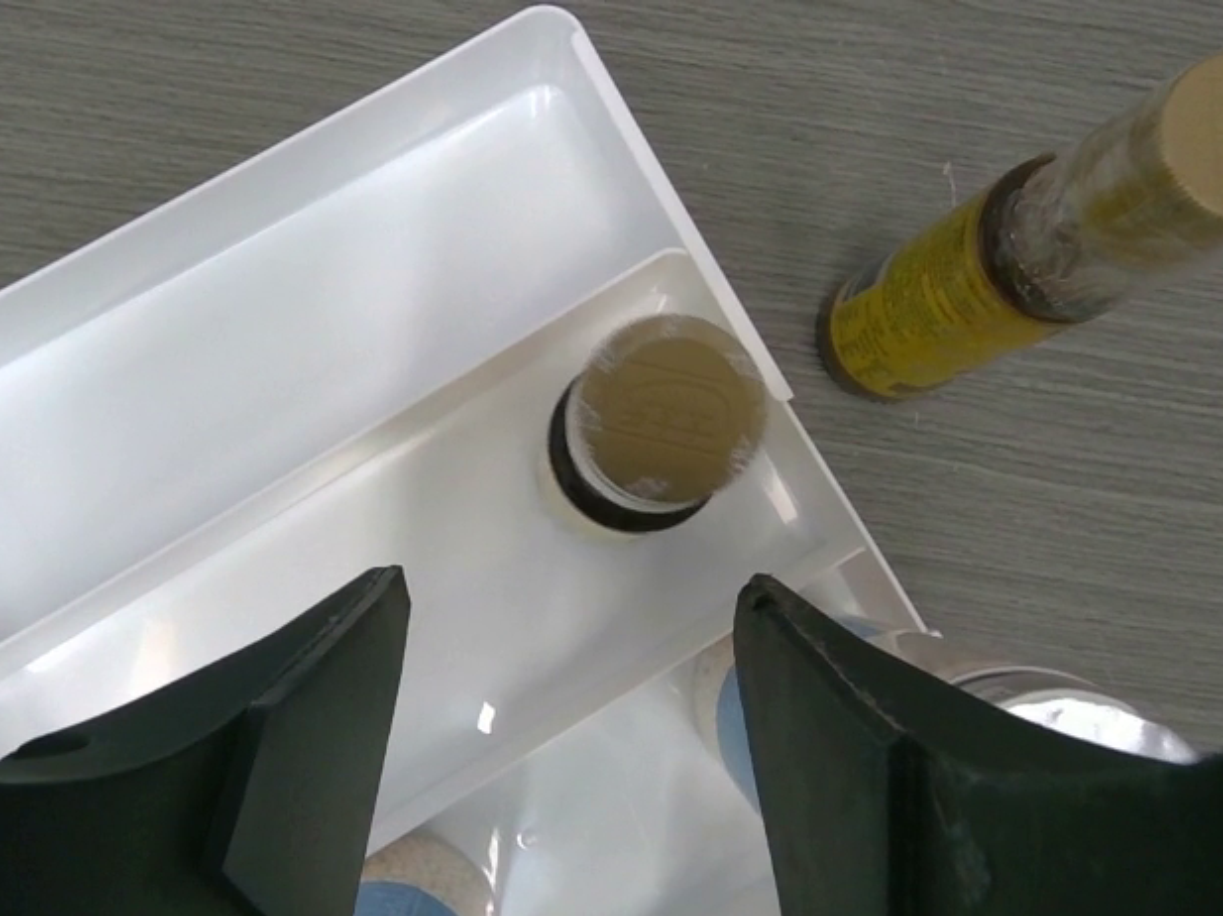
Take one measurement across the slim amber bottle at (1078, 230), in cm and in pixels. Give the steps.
Physical size ≈ 3.2 cm
Endpoints: (1041, 157), (1115, 302)
Size in the image = √((1115 - 1041)² + (302 - 157)²) = 163 px
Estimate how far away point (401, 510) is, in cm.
27.2
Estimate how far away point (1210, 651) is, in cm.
28.3
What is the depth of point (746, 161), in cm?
28.5
